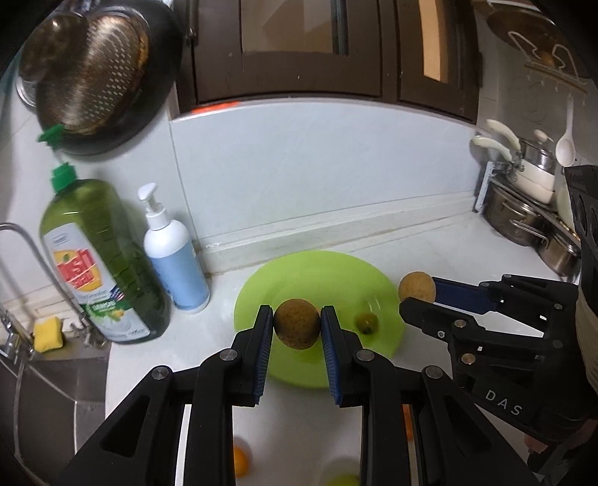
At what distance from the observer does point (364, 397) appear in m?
0.07

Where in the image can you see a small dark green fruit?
(366,321)

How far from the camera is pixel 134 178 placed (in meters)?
0.25

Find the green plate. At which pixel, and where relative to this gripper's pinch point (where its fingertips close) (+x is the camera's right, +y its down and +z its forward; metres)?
[317, 273], offset (0.033, -0.005, 0.221)

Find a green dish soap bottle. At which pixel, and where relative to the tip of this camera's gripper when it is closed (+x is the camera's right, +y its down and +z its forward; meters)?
(100, 262), offset (-0.201, -0.026, 0.043)

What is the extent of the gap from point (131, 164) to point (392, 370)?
0.34m

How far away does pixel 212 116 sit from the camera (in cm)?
24.4

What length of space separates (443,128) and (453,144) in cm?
6.2

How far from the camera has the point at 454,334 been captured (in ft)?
0.30

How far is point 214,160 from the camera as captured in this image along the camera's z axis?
0.28 m

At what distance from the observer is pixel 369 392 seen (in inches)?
2.41

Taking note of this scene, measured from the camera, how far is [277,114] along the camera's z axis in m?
0.27

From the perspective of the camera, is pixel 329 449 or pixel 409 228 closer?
pixel 329 449

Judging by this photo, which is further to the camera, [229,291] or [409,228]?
[409,228]

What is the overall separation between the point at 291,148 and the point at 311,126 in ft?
0.14

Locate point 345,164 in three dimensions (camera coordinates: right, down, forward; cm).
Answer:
(8.0, -14.6, 35.1)

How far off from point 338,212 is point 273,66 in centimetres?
28.0

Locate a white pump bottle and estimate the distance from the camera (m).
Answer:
[173, 258], 0.239 m

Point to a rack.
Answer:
[512, 188]

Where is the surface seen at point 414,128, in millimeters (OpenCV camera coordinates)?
(222, -235, 345)

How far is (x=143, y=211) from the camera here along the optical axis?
10.99 inches

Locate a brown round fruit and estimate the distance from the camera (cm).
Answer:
(297, 321), 11.3 cm

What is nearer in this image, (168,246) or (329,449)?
(329,449)
